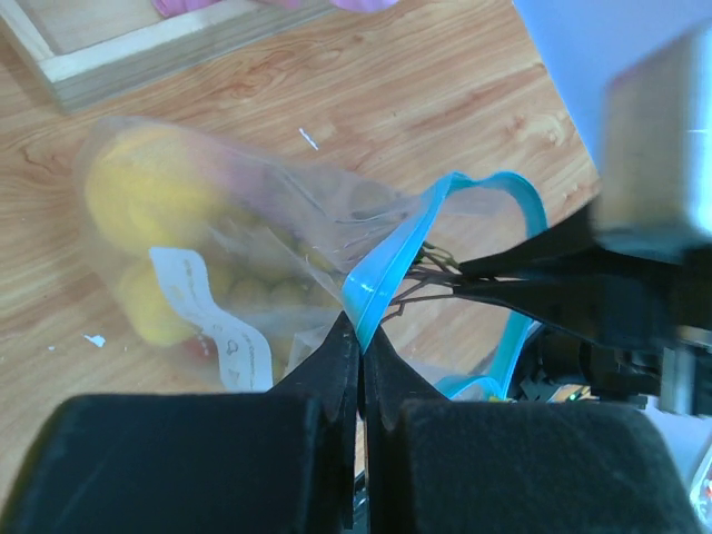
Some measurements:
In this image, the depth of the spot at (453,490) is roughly 3.0 cm.
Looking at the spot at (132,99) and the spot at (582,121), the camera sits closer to the spot at (132,99).
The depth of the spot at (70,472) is 3.0 cm.
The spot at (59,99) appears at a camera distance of 31.1 cm.
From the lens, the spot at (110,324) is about 33.0 cm away.
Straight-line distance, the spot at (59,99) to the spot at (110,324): 16.8 cm.
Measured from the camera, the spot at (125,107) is 35.3 cm away.
